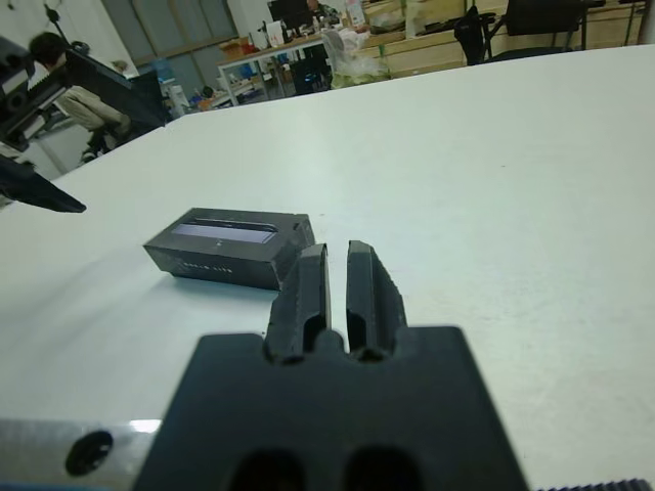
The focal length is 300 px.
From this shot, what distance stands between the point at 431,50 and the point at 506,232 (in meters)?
2.483

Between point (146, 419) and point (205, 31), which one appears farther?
point (205, 31)

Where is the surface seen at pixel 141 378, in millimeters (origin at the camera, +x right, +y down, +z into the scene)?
(-110, 65, 170)

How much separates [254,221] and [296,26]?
420.9 cm

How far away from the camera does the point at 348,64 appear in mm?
2236

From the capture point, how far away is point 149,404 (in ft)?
0.510

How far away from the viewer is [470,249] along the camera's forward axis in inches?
7.41

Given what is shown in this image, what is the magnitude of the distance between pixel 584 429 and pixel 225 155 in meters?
0.508

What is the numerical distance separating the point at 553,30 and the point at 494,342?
2372 mm

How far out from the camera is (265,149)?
0.447 m

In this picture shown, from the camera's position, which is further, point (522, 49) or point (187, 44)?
point (187, 44)

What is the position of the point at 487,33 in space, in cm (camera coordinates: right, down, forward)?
(91.8, -141.0, 184.1)

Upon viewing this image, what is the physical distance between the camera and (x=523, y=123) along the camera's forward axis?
30.9cm

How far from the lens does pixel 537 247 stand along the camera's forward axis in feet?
0.579

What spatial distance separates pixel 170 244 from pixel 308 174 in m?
0.172

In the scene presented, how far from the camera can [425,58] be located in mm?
2161

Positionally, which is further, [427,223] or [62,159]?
[62,159]

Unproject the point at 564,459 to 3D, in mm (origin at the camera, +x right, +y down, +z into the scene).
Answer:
(76, 66, 100)

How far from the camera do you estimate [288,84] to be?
12.845 ft

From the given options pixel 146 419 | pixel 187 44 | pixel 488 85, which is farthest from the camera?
pixel 187 44

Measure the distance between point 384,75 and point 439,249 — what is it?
98.42 inches

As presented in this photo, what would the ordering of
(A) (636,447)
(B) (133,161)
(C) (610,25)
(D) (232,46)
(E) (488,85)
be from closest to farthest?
(A) (636,447) → (E) (488,85) → (B) (133,161) → (C) (610,25) → (D) (232,46)

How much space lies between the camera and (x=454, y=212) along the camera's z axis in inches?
8.73
